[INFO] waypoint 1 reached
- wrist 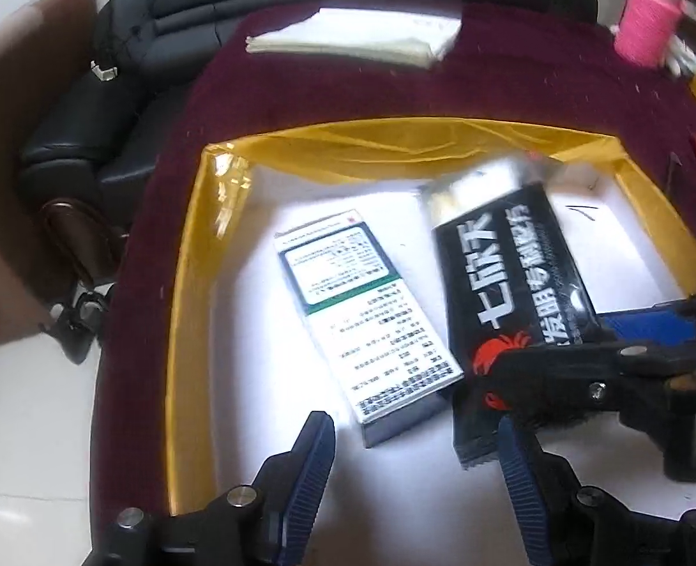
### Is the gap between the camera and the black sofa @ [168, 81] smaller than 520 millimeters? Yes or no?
no

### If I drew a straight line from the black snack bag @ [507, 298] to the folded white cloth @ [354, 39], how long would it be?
approx. 319 millimeters

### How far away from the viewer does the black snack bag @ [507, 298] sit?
approx. 118 millimeters

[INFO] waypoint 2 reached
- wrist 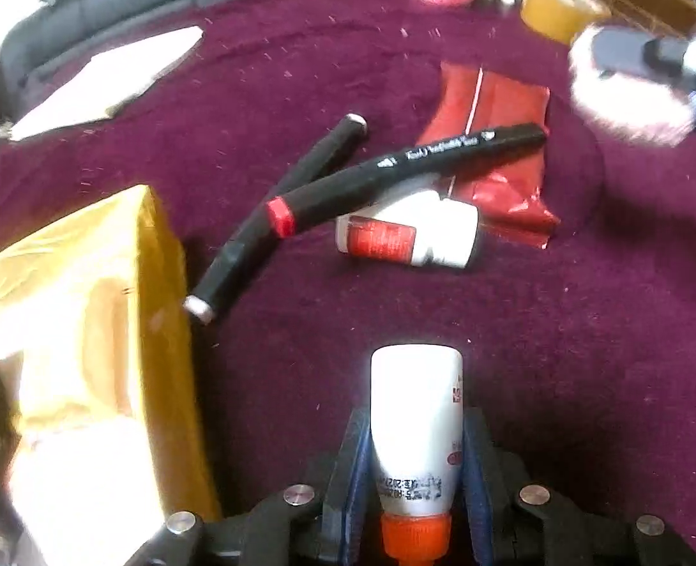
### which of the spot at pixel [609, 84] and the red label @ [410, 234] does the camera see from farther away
the red label @ [410, 234]

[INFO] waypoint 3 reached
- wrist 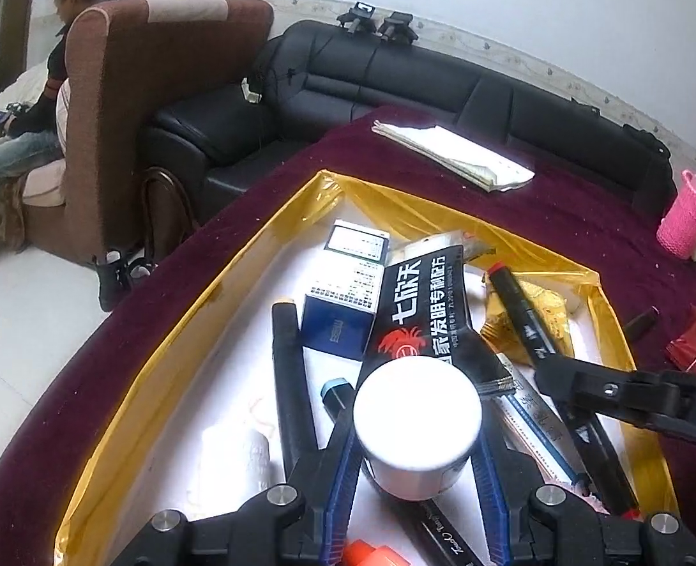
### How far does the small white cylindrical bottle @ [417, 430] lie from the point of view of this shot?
approx. 93 millimeters

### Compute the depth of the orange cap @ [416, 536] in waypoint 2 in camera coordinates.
approx. 87 millimeters

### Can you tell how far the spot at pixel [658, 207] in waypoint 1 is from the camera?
approx. 154 millimeters

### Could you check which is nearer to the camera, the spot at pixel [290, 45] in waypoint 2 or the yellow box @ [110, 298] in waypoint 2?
the yellow box @ [110, 298] in waypoint 2

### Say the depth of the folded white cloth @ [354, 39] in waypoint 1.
approx. 324 millimeters

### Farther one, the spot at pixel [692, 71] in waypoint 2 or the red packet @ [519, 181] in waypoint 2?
the red packet @ [519, 181] in waypoint 2

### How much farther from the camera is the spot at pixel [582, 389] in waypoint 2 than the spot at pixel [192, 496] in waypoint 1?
46 millimeters

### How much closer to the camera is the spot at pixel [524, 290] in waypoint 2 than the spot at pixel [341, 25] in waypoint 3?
1190 millimeters

